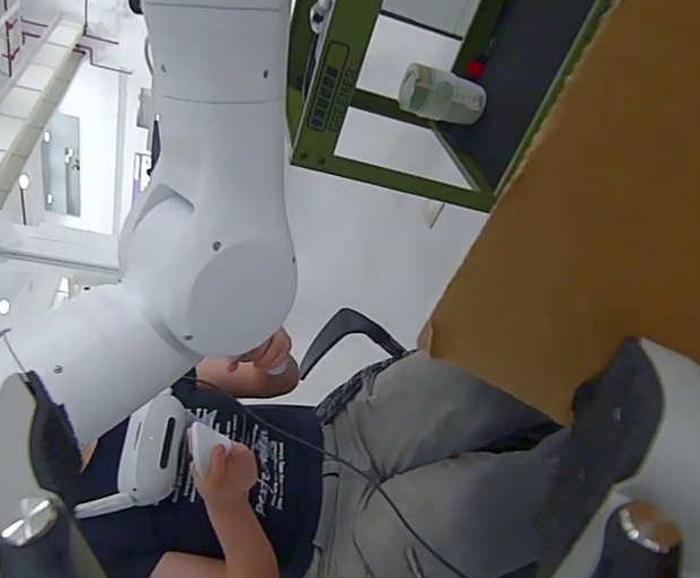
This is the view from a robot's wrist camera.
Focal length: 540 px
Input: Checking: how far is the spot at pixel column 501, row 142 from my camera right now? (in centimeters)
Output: 90.5cm.
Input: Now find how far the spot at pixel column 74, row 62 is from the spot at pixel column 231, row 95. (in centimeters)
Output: ~689.0cm
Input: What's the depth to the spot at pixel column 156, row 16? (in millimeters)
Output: Roughly 287mm.
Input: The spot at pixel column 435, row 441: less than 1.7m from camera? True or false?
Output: True
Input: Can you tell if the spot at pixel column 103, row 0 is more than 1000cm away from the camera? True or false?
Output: False
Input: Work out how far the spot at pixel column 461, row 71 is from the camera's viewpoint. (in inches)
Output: I'd estimate 40.6in.
